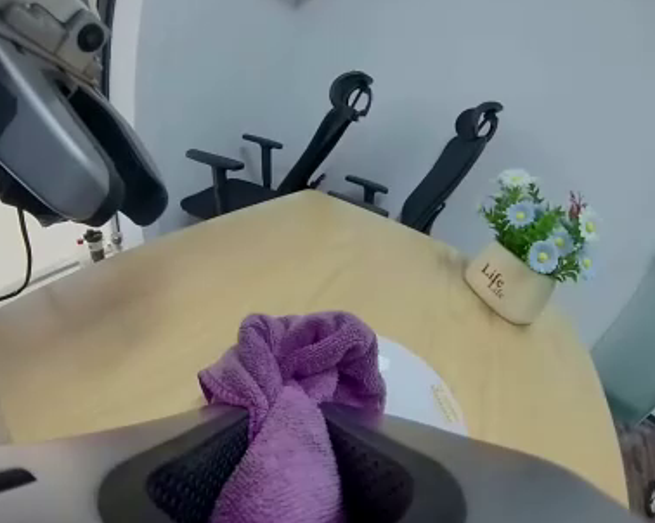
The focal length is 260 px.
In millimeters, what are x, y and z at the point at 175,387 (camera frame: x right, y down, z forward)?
(-100, 84, 145)

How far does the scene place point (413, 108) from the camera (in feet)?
4.239

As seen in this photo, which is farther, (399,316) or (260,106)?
(260,106)

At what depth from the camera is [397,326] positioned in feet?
0.858

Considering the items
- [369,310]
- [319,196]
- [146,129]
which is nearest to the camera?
[369,310]

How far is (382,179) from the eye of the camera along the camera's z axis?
58.70 inches

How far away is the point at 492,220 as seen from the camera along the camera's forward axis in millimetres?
354

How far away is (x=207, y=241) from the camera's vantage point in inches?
12.24

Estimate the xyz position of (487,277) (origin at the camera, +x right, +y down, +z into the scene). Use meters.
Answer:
(0.228, 0.021, 0.350)

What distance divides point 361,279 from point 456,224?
1280mm

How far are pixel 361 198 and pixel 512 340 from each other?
1375mm

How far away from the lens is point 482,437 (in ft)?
0.557

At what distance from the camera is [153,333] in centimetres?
17.4

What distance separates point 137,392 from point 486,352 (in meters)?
0.325

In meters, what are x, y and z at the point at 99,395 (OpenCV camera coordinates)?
(-0.146, 0.087, 0.118)

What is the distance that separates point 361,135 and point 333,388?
1.569 metres

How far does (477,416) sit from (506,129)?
1449 mm

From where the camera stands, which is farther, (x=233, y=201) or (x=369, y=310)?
(x=233, y=201)

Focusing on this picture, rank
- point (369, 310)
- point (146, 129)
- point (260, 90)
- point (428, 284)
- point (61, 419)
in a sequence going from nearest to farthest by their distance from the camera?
point (61, 419) < point (369, 310) < point (428, 284) < point (146, 129) < point (260, 90)

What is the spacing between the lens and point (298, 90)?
4.933 feet

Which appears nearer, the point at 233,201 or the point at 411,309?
the point at 411,309

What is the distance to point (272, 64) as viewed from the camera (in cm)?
139.2

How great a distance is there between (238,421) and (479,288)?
1.234 feet
